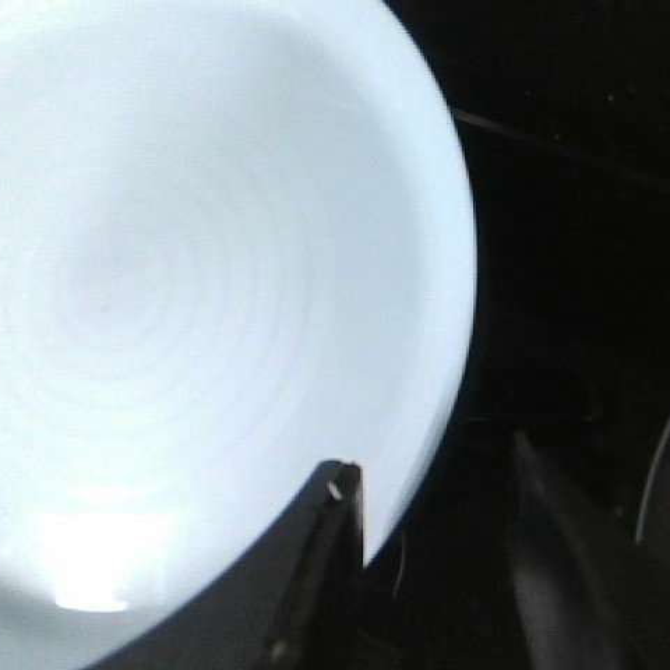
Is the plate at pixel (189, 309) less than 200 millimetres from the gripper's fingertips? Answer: yes
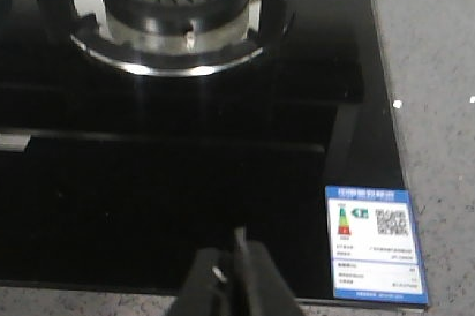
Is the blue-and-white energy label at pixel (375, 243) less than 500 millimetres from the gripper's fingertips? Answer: yes
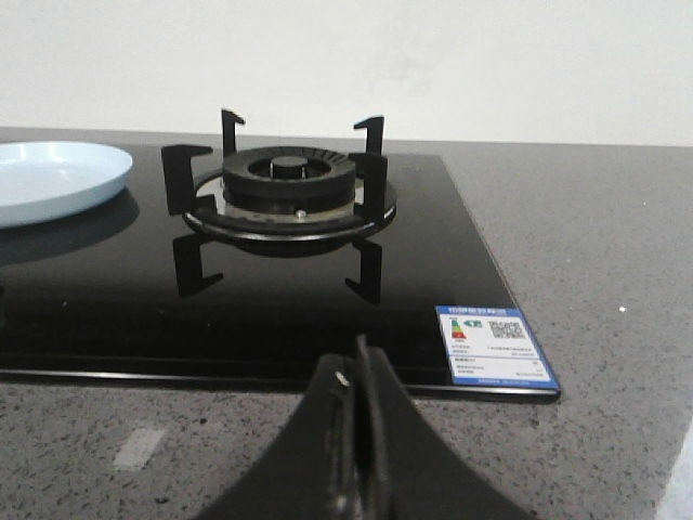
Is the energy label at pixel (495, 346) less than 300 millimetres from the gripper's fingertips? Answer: yes
